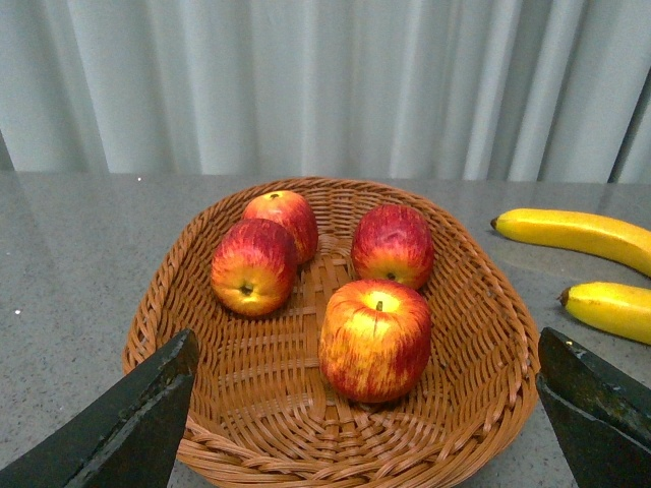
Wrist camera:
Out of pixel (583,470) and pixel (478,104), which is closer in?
Pixel (583,470)
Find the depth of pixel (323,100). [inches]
About 23.5 inches
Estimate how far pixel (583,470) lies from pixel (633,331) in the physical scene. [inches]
About 12.1 inches
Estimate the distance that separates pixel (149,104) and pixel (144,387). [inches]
About 25.6 inches
